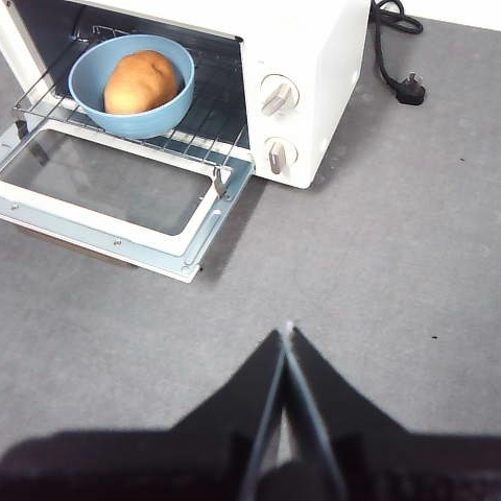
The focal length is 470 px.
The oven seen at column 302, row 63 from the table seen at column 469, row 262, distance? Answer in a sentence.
The segment joining the oven and the table has a length of 275 millimetres.
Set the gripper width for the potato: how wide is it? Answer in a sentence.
The span of the potato from edge to edge is 68 millimetres.
